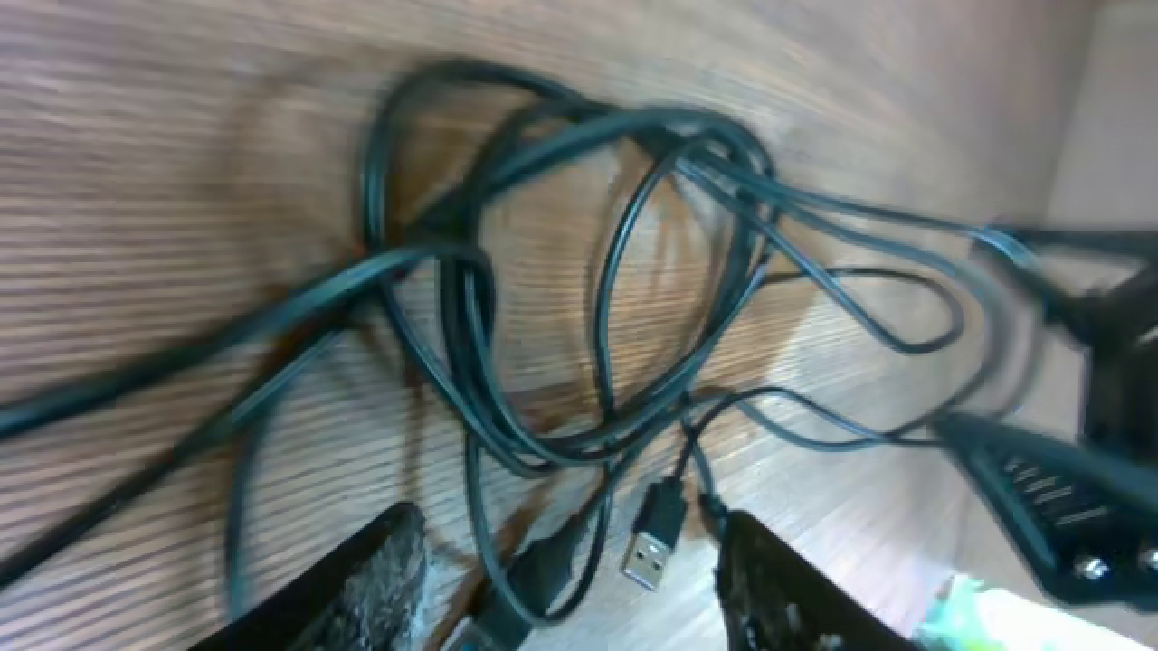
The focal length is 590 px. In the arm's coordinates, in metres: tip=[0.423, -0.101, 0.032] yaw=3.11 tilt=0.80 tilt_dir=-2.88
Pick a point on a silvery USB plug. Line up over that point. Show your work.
Silvery USB plug: at (652, 541)
Spot straight below the gripper: (424, 442)
Gap right in the picture ≈ 0.073 m
Gap up in the picture ≈ -0.055 m
Picture right, in the arm's axes = (cos(yaw), sin(yaw)) = (cos(3.11), sin(3.11)) = (-1.000, 0.032)
Picture up, in the arm's axes = (-sin(yaw), cos(yaw)) = (-0.032, -1.000)
Move = gap right · picture right + gap up · picture up = 0.073 · (-1.000, 0.032) + (-0.055) · (-0.032, -1.000) = (-0.071, 0.057) m
Goal = tip + move = (0.423, -0.101) + (-0.071, 0.057) = (0.352, -0.044) m
Length of the move = √((-0.071)² + 0.057²) = 0.091 m
Lined up to begin with (within 0.02 m)? 0.091 ≥ 0.02, so no
